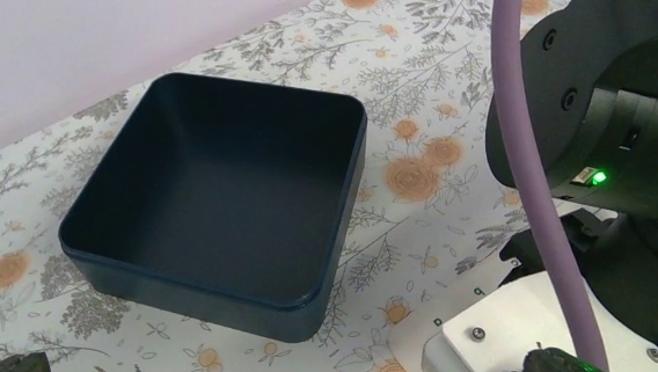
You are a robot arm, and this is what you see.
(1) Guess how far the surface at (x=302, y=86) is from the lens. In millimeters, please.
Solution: Roughly 493 mm.
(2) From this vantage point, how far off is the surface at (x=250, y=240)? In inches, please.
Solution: 15.1 in, roughly.
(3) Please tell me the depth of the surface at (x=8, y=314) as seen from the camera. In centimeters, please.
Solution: Approximately 34.4 cm.
